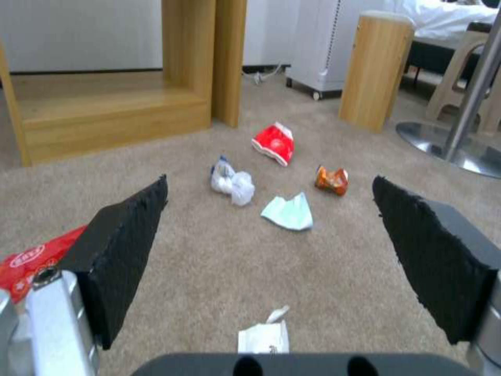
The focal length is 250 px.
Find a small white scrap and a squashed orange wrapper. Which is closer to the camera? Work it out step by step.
Small white scrap: at (264, 335), depth ≈ 39.9 cm
Squashed orange wrapper: at (332, 179), depth ≈ 75.0 cm
Depths: 39.9 < 75.0
Closer to the camera: small white scrap
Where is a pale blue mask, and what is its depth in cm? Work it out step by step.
Pixel: (288, 211)
Edges: (263, 217), (310, 210)
Span in pixels = √((310 - 263)² + (217 - 210)²) = 48 px
Real span ≈ 11.7 cm
Distance from the camera = focal length × real span / span in pixels = 250 × 11.7 / 48 = 60.9 cm
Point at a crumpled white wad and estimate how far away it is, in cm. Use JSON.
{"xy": [233, 183], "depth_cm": 65.8}
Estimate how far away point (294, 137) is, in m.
1.067
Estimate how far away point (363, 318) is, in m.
0.457
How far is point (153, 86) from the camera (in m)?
0.993
